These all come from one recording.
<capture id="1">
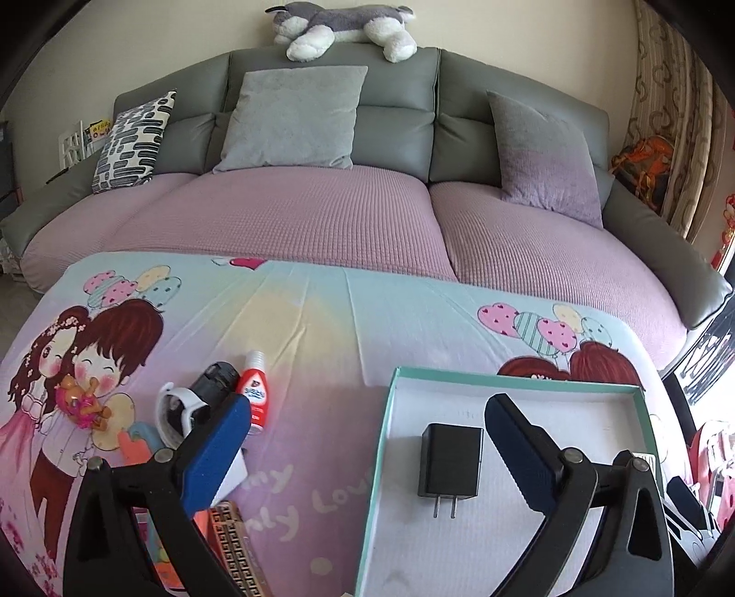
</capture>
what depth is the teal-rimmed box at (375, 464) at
163 millimetres
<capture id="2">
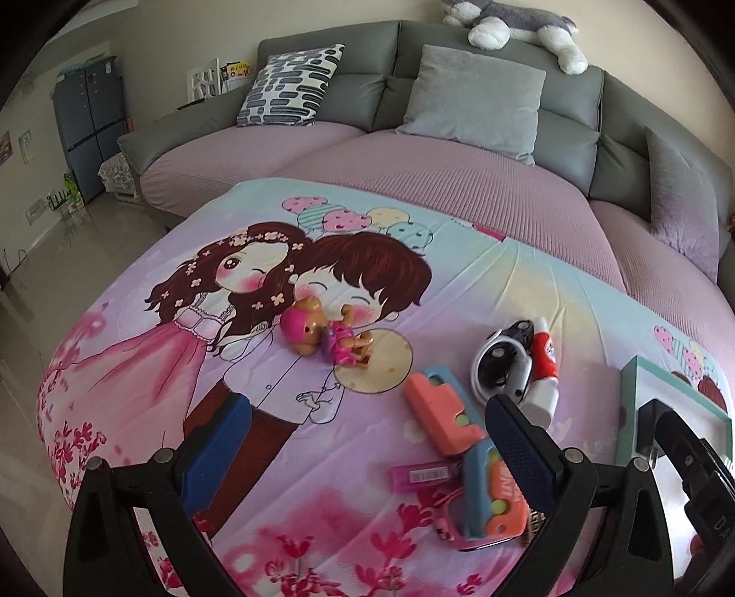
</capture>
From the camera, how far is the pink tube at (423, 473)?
166 millimetres
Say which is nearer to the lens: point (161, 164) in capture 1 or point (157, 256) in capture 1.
Point (157, 256) in capture 1
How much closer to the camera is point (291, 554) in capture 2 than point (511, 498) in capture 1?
32 millimetres
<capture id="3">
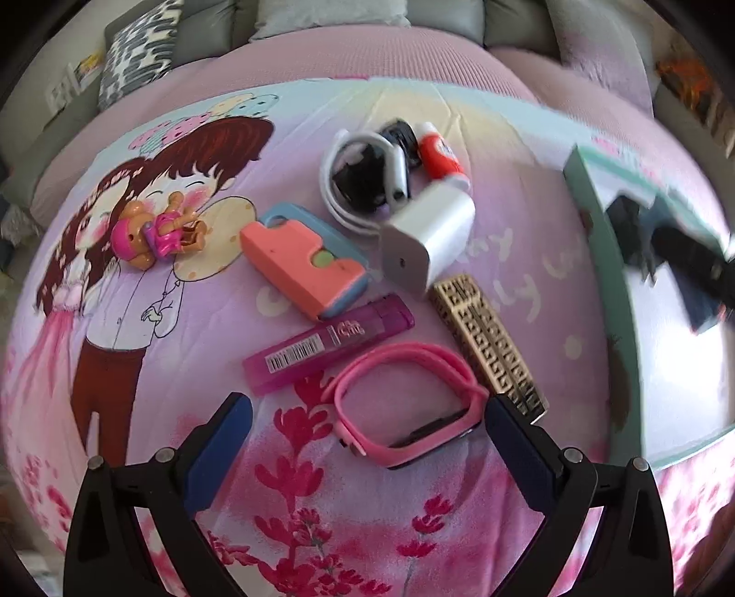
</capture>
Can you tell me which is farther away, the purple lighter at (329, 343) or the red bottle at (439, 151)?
The red bottle
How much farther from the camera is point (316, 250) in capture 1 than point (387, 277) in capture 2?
123 millimetres
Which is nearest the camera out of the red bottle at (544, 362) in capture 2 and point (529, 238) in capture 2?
The red bottle at (544, 362) in capture 2
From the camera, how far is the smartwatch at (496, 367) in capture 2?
205 millimetres
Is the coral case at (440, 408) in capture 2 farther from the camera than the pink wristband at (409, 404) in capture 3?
Yes
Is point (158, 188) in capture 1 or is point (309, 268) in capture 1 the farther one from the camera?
Point (158, 188) in capture 1
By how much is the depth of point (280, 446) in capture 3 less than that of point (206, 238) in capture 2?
221 millimetres
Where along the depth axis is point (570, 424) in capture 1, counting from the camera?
206 millimetres
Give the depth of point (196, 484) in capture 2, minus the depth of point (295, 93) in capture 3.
-167 millimetres
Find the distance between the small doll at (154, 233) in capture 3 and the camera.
131 millimetres
